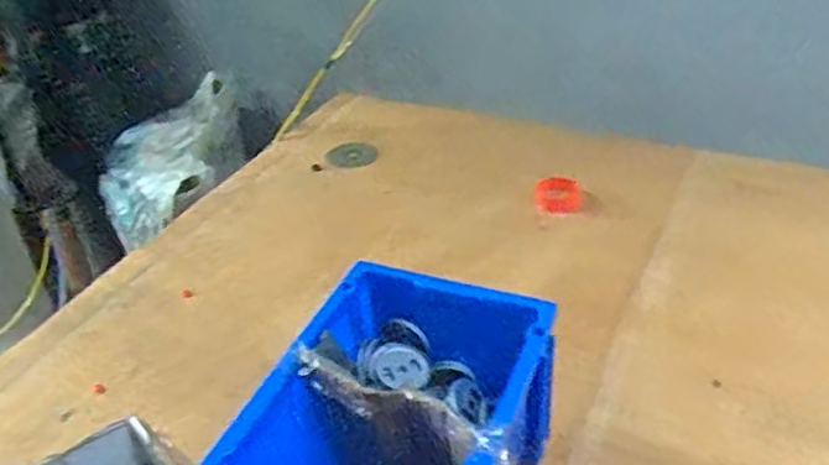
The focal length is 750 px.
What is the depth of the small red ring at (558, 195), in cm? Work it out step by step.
Edge pixels: (533, 196), (583, 196)
Actual size ≈ 7.1 cm
Size in pixels = 583 − 533 = 50 px
Depth = focal length × actual size / size in pixels = 750 × 7.1 / 50 = 106.5 cm
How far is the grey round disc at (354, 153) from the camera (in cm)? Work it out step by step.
Edge pixels: (325, 155), (378, 155)
Actual size ≈ 8.3 cm
Size in pixels = 378 − 325 = 53 px
Depth = focal length × actual size / size in pixels = 750 × 8.3 / 53 = 117.5 cm
